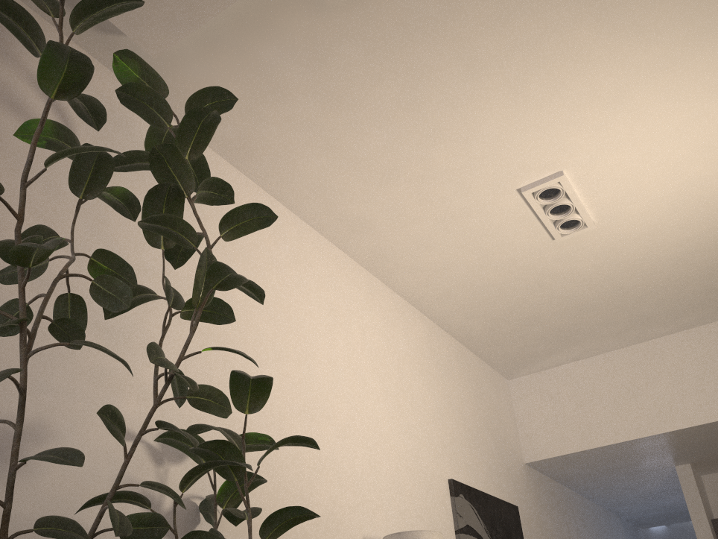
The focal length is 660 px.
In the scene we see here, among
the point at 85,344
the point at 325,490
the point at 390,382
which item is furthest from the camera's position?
the point at 390,382

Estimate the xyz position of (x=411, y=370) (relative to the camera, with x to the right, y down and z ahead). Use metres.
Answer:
(0.37, 0.71, 4.59)

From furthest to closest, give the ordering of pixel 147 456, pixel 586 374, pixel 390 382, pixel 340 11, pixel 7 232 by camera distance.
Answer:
pixel 586 374, pixel 390 382, pixel 340 11, pixel 147 456, pixel 7 232

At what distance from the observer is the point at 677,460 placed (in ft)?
20.3

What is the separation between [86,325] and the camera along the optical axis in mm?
1783

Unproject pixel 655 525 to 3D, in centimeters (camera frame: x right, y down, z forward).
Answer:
(419, 361, 915)

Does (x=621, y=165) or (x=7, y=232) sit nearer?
(x=7, y=232)

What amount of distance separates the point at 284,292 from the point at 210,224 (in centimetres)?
59

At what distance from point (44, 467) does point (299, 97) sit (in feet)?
6.51

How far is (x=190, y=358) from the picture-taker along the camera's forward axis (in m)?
2.77

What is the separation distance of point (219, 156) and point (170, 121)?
111 cm

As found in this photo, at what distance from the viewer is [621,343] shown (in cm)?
583

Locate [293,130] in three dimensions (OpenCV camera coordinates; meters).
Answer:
(-0.33, -0.70, 3.39)

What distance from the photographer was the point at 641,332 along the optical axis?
567 cm

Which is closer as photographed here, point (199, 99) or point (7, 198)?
point (7, 198)

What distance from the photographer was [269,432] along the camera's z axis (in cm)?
304

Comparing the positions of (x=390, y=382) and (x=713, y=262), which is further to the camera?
(x=713, y=262)

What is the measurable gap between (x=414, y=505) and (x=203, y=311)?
2.43 metres

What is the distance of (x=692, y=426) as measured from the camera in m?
5.33

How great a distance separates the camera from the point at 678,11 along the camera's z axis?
294cm

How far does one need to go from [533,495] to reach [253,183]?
3.97 meters

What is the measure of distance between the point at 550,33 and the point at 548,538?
14.9ft

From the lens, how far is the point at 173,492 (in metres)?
1.79
